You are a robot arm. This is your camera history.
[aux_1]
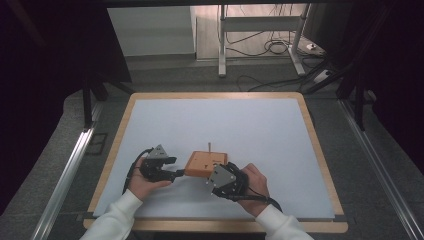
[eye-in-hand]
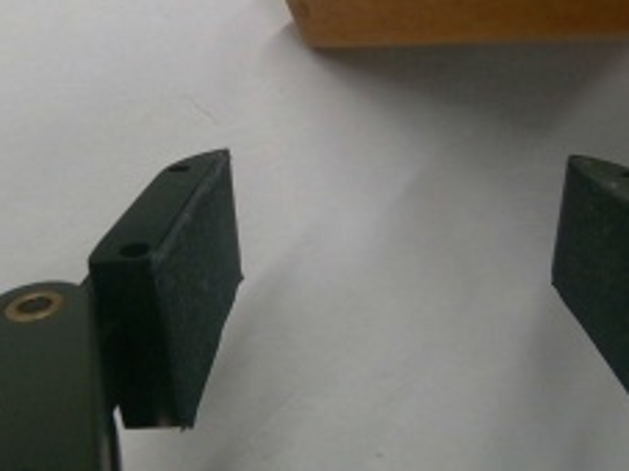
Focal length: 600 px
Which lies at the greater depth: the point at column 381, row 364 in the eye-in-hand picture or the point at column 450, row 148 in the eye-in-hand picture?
point at column 450, row 148 in the eye-in-hand picture
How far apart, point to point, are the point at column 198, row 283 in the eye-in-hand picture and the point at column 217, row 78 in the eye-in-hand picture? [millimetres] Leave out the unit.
82
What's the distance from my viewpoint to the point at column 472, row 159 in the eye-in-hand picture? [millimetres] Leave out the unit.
147
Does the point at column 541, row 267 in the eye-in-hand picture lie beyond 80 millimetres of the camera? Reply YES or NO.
YES.
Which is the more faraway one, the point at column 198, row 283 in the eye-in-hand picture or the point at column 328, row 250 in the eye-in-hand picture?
point at column 328, row 250 in the eye-in-hand picture
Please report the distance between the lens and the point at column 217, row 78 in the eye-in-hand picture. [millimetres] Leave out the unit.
154
